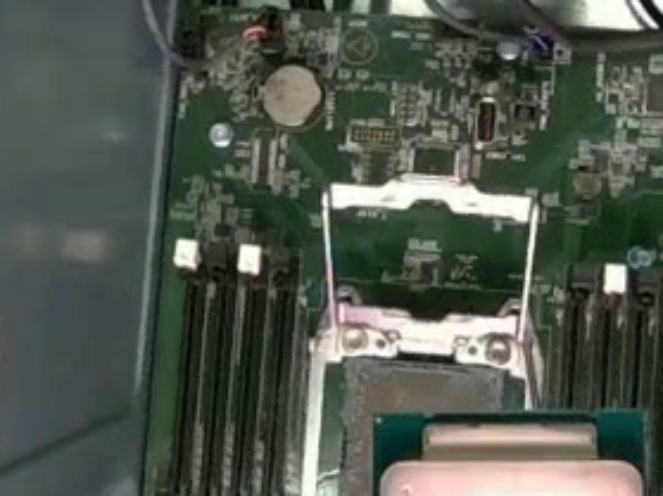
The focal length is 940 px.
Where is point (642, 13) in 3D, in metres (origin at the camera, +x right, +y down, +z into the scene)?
(0.107, -0.081, 0.309)

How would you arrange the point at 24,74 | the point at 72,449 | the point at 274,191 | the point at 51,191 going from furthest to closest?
the point at 274,191, the point at 72,449, the point at 51,191, the point at 24,74

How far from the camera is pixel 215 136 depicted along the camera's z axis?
0.32 metres

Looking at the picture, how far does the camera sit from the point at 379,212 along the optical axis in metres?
0.31

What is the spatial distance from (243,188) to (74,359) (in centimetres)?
8.1

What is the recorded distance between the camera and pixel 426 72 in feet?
1.01

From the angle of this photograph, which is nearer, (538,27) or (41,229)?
(41,229)

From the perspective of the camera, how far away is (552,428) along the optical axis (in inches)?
5.98

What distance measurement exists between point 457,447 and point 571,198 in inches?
6.69

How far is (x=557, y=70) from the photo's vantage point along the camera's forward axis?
30.3cm

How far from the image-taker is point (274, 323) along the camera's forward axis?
0.32 meters

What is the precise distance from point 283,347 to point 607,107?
132 millimetres

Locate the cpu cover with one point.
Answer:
[483,205]

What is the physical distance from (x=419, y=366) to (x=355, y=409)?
25mm

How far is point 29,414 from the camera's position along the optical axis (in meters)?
0.25

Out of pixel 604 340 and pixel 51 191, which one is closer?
pixel 51 191

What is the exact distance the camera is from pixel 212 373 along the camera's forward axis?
319 millimetres

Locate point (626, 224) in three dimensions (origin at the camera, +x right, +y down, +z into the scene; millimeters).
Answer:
(96, -8, 300)
